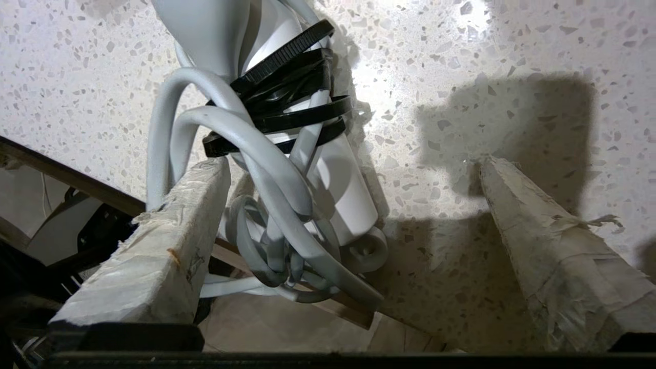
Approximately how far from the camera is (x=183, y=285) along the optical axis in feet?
0.258

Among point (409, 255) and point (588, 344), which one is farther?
point (409, 255)

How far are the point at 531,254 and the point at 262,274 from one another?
0.088 m

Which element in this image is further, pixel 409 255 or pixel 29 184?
pixel 29 184

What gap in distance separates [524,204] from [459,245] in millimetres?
57

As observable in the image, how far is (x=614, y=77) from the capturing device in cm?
11.7

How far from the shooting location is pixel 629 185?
4.69 inches

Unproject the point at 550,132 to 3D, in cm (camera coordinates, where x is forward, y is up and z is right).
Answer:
(12.6, 2.1, 8.5)

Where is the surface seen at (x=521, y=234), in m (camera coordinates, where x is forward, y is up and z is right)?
(0.090, -0.013, 0.053)

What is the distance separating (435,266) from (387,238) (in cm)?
2.5

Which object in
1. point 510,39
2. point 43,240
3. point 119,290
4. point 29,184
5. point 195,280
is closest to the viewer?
point 119,290

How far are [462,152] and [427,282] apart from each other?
59mm

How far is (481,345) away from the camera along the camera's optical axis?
14.6 centimetres

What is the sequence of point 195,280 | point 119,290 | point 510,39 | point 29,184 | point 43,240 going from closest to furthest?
point 119,290
point 195,280
point 510,39
point 43,240
point 29,184

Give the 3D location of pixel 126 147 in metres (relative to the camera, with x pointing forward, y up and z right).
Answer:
(0.179, 0.021, -0.111)

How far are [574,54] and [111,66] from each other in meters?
0.212

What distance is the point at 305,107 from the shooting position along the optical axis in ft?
0.376

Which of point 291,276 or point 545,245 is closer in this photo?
point 545,245

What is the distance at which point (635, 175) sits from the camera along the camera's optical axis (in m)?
0.118

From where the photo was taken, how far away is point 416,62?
0.135m

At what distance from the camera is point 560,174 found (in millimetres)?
127

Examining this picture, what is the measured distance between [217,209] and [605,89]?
0.144 meters

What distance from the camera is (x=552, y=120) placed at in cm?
12.5
